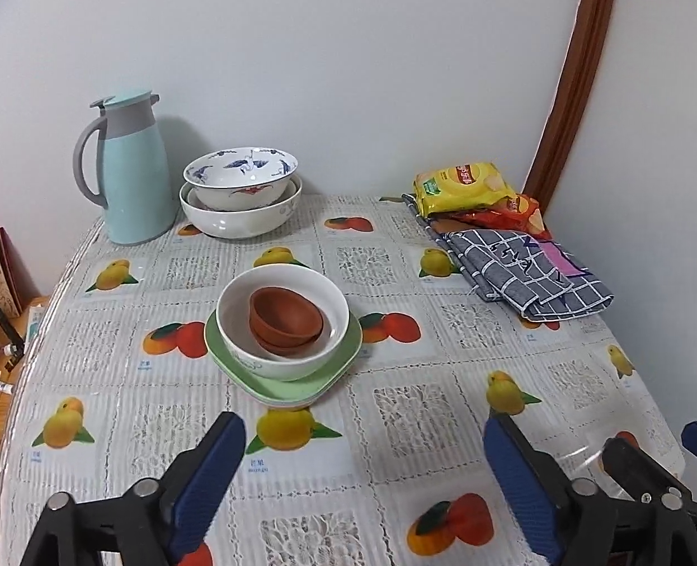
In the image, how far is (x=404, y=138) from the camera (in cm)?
64.9

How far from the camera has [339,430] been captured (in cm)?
29.8

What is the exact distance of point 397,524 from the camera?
0.764 feet

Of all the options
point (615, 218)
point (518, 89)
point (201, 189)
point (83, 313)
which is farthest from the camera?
point (518, 89)

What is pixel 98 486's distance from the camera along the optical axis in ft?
0.684

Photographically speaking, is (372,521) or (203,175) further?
(203,175)

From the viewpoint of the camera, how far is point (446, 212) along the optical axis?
25.10 inches

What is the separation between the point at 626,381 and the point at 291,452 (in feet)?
1.567

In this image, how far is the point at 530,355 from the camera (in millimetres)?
408

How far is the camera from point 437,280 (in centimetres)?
50.0

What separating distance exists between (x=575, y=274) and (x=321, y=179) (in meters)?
0.515

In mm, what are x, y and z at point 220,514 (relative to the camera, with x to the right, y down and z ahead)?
(-109, 184, 219)

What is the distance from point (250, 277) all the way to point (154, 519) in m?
0.292

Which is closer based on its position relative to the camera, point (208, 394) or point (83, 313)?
point (208, 394)

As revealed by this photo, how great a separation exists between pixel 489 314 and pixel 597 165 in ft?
1.626

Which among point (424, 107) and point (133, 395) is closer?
point (133, 395)

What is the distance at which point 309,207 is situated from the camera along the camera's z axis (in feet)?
2.052

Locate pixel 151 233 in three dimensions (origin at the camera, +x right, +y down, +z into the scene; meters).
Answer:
(-0.321, -0.089, 0.493)

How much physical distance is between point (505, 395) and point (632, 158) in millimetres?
583

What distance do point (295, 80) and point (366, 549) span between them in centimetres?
66.7

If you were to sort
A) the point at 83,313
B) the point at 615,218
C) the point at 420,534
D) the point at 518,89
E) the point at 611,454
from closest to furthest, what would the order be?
the point at 611,454
the point at 420,534
the point at 83,313
the point at 615,218
the point at 518,89

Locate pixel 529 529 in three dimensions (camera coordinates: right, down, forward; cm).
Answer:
(4.9, 6.5, 6.5)

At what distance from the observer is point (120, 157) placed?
399mm
